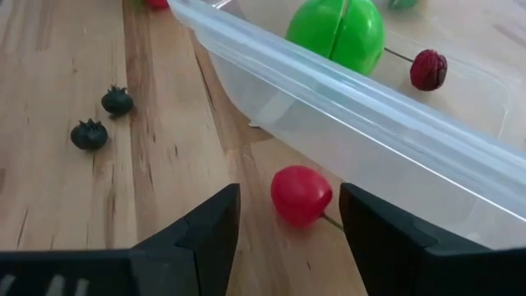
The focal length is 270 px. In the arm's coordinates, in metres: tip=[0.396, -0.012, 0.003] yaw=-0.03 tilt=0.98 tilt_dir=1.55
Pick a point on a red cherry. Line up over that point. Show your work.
Red cherry: at (300, 187)
Going straight down, the gripper lands at: (291, 194)
Error right in the picture ≈ 0.004 m
Error up in the picture ≈ 0.002 m
Picture right, in the arm's axes = (cos(yaw), sin(yaw)) = (cos(-0.03), sin(-0.03)) = (1.000, -0.030)
Picture up, in the arm's axes = (-sin(yaw), cos(yaw)) = (0.030, 1.000)
Move = error right × picture right + error up × picture up = 0.004 × (1.000, -0.030) + 0.002 × (0.030, 1.000) = (0.004, 0.002) m
Target = tip + move = (0.396, -0.012) + (0.004, 0.002) = (0.400, -0.010) m
Length of the move = √(0.004² + 0.002²) = 0.004 m
Lined up before the move (within 0.02 m)? 0.004 < 0.02, so yes
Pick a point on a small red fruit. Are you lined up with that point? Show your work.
Small red fruit: at (428, 71)
Going straight down, the gripper lands at: (291, 194)
Error right in the picture ≈ 0.081 m
Error up in the picture ≈ 0.074 m
Picture right, in the arm's axes = (cos(yaw), sin(yaw)) = (cos(-0.03), sin(-0.03)) = (1.000, -0.030)
Picture up, in the arm's axes = (-sin(yaw), cos(yaw)) = (0.030, 1.000)
Move = error right × picture right + error up × picture up = 0.081 × (1.000, -0.030) + 0.074 × (0.030, 1.000) = (0.083, 0.072) m
Target = tip + move = (0.396, -0.012) + (0.083, 0.072) = (0.479, 0.060) m
Length of the move = √(0.083² + 0.072²) = 0.110 m
Lined up (within 0.02 m)? 0.110 ≥ 0.02, so no
